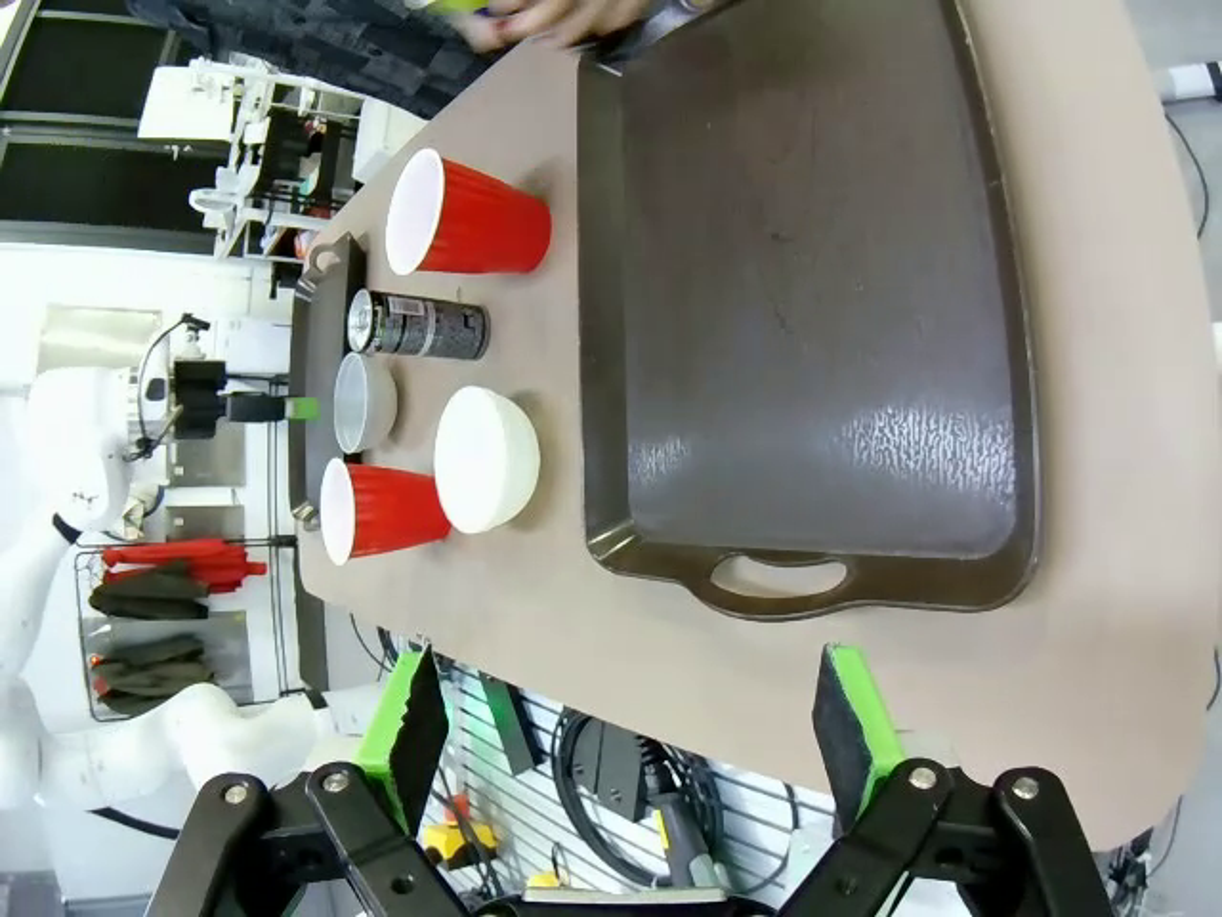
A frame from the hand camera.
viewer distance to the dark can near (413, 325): 0.547 metres
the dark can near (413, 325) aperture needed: 0.047 metres
